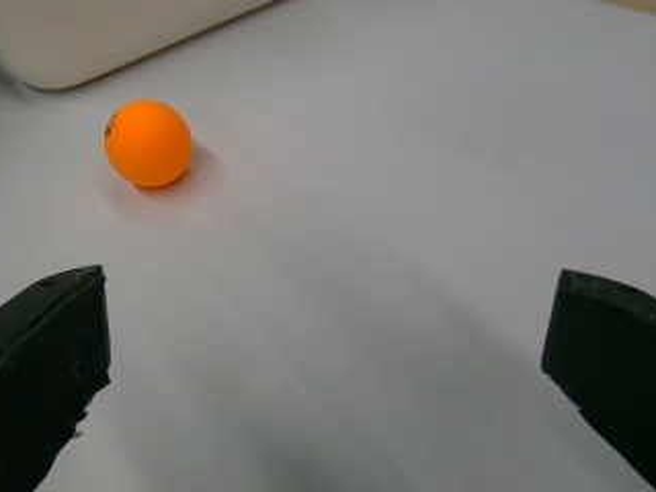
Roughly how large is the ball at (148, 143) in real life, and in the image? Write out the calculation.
True size ~ 3.9 cm
Endpoints: (148, 101), (148, 187)
Apparent size = 187 - 101 = 86 px
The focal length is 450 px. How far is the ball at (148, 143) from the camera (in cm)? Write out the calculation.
Distance from the camera = focal length * true size / apparent size = 450 * 3.9 / 86 = 20.4 cm
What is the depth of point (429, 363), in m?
0.156
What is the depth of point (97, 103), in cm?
27.4
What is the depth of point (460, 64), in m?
0.275
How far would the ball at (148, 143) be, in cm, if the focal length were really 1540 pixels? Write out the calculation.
Distance from the camera = focal length * true size / apparent size = 1540 * 3.9 / 86 = 69.8 cm
